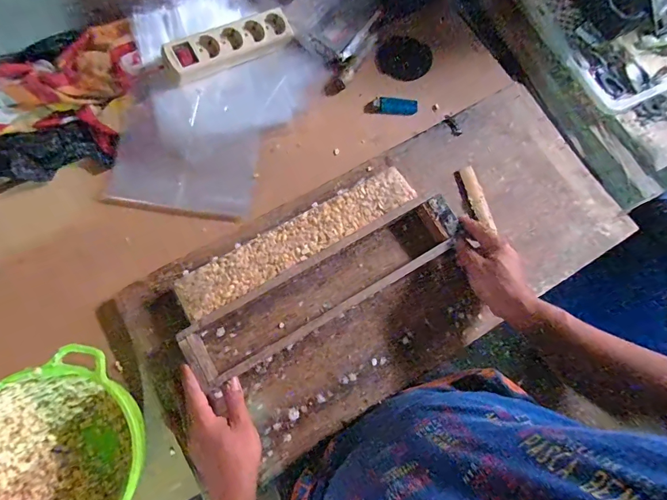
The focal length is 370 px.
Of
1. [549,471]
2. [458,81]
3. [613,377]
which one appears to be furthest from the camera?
[458,81]

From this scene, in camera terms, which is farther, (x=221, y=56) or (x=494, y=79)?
(x=494, y=79)

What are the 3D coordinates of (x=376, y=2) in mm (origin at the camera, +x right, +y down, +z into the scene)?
(77, -453, 676)

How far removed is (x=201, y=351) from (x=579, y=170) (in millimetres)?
679

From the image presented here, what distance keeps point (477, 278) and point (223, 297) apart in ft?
1.112

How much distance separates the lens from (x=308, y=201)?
22.94 inches

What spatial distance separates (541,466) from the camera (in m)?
0.248

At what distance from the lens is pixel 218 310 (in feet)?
1.618

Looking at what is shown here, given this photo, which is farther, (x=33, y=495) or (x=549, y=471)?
(x=33, y=495)

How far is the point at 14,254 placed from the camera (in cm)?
52.5

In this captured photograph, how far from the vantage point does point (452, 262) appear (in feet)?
1.886

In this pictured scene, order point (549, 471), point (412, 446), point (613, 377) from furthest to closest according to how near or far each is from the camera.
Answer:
1. point (613, 377)
2. point (412, 446)
3. point (549, 471)

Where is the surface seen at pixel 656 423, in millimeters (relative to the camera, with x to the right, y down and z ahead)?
(319, 171, 392)

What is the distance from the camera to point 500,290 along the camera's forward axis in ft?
1.584

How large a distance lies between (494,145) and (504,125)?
0.152ft

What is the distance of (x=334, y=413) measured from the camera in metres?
0.514

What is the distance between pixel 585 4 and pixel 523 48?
5.26 inches

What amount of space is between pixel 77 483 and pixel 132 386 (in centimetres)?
12.5

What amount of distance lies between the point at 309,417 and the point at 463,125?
0.527 meters

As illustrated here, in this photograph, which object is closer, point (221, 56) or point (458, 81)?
point (221, 56)

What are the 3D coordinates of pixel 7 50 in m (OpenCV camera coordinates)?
(-0.518, -0.317, 0.554)

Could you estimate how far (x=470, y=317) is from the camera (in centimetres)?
56.8

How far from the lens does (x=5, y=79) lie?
54.1 centimetres
